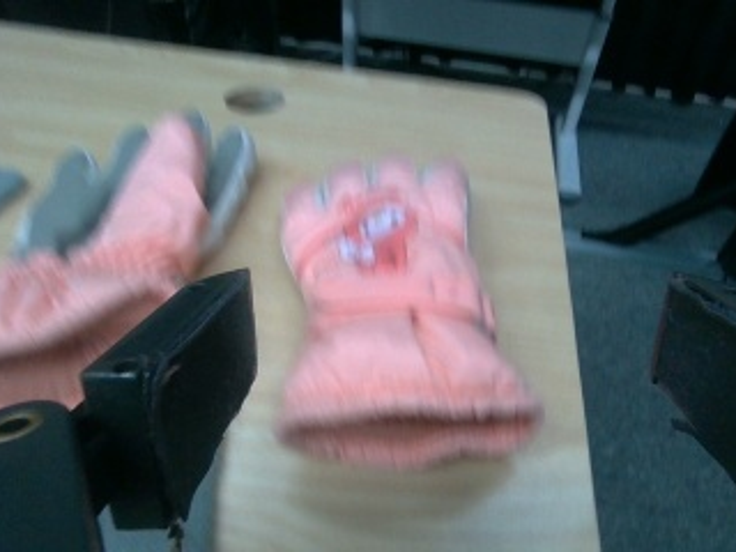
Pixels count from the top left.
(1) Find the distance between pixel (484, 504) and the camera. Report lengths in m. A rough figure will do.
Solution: Depth: 0.19 metres.
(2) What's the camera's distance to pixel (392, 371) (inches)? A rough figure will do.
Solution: Approximately 7 inches.
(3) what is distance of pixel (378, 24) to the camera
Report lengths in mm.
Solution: Close to 1527 millimetres.
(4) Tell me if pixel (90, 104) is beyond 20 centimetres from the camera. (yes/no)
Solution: yes
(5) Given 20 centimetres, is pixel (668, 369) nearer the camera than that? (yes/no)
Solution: yes
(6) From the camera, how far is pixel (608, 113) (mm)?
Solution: Pixel (608, 113) sits about 1835 millimetres away.
